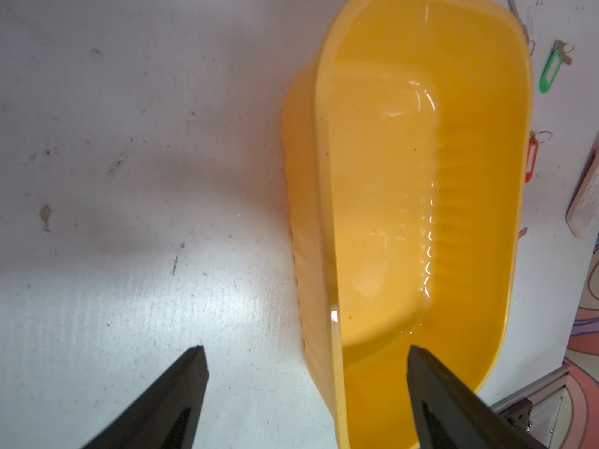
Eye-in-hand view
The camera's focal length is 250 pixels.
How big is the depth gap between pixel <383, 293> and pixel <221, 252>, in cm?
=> About 6.6 cm further away.
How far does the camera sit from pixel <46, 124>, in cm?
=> Close to 10.7 cm.
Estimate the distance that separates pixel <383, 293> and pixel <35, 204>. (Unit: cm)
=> My estimate is 22.4 cm.
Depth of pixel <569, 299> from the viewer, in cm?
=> It's 45.7 cm away.
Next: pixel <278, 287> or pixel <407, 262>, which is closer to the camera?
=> Pixel <278, 287> is nearer the lens.
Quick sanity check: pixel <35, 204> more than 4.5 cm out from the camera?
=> yes
